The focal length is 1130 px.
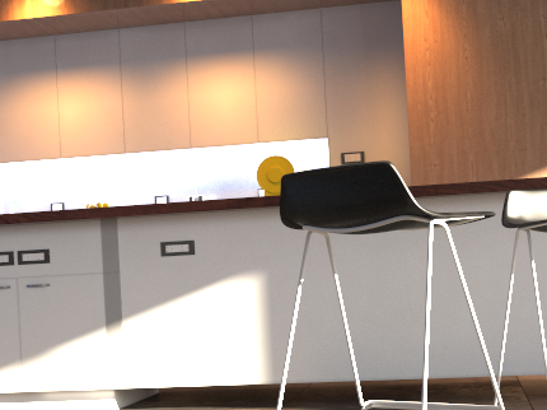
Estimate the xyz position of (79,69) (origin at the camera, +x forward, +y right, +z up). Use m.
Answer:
(8.17, -1.41, 0.98)

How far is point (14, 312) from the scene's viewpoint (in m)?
5.36

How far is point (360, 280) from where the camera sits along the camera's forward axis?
509 cm

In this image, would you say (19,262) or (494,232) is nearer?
(494,232)

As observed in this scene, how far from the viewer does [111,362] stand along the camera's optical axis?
5264 millimetres

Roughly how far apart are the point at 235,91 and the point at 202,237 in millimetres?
2898

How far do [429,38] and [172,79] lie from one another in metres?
1.90

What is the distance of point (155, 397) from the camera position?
581 centimetres

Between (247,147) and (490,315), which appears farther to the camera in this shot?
(247,147)

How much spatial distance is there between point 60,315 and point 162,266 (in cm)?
55

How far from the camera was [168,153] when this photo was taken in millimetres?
8268

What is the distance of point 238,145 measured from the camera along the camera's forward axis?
8.00 m

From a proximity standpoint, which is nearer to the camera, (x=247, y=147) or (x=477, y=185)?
(x=477, y=185)

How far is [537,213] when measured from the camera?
355 cm

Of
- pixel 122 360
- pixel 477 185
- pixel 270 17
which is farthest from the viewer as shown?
pixel 270 17

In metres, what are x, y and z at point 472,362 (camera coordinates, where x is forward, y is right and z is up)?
(4.99, 0.88, -0.70)

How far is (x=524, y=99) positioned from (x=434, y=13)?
0.78m

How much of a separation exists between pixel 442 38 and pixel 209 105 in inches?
68.5

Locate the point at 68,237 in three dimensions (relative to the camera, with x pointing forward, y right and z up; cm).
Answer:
(533, -98, -15)

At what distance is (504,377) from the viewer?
6.00 metres

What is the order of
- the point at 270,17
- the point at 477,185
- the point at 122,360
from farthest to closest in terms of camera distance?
the point at 270,17 → the point at 122,360 → the point at 477,185

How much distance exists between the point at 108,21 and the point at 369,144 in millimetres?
2002

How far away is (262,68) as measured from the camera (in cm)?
794
